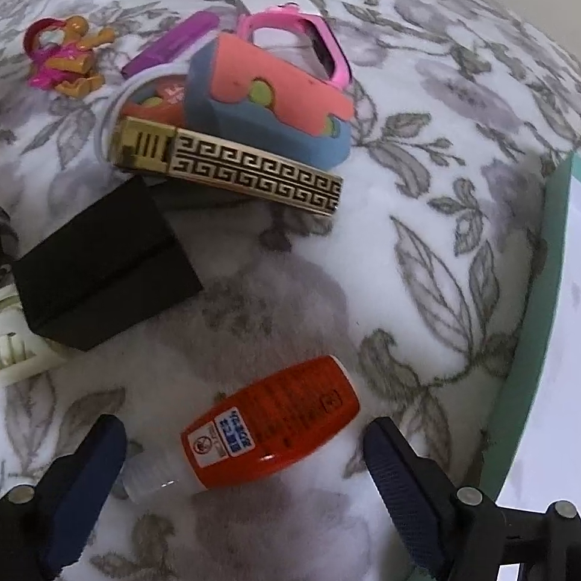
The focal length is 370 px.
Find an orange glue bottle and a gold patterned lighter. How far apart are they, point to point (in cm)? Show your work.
Orange glue bottle: at (273, 422), depth ≈ 10.0 cm
Gold patterned lighter: at (156, 149), depth ≈ 9.5 cm
Gap across the image ≈ 8.4 cm
Depth gap = 10.0 − 9.5 = 0.5 cm
Total distance = √(gap across the image² + depth gap²) = √(8.4² + 0.5²) = 8.4 cm
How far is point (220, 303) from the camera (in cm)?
13.0
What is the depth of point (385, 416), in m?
0.117
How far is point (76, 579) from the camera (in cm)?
9.9
